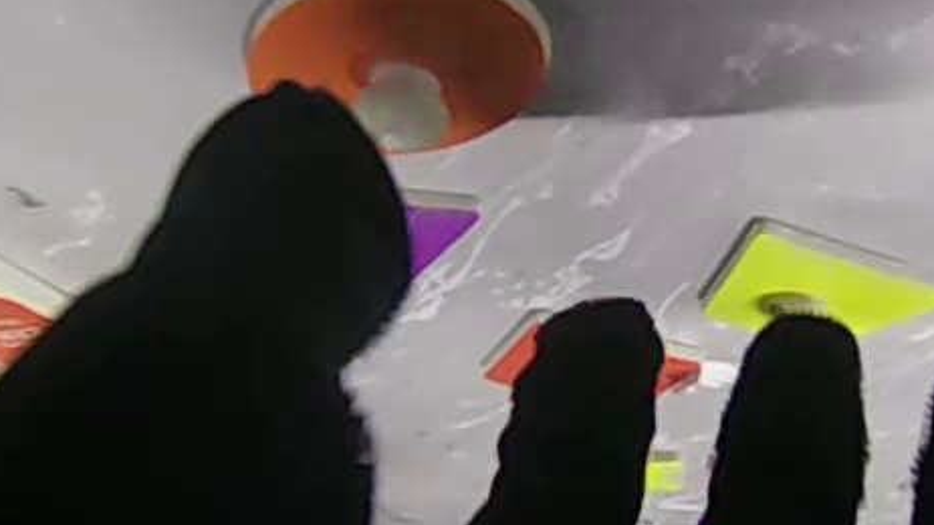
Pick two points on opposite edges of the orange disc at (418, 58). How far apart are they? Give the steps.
Actual size ≈ 4.8 cm
Opposite edges: (243, 58), (551, 58)
Size in the image = 551 − 243 = 308 px
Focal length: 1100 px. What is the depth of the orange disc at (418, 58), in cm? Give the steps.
Distance = focal length × actual size / size in the image = 1100 × 4.8 / 308 = 17.1 cm
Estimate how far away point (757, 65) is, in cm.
16.4
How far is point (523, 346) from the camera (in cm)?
25.9
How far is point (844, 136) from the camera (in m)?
0.178
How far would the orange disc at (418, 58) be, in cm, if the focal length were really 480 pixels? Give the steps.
Distance = focal length × actual size / size in the image = 480 × 4.8 / 308 = 7.5 cm
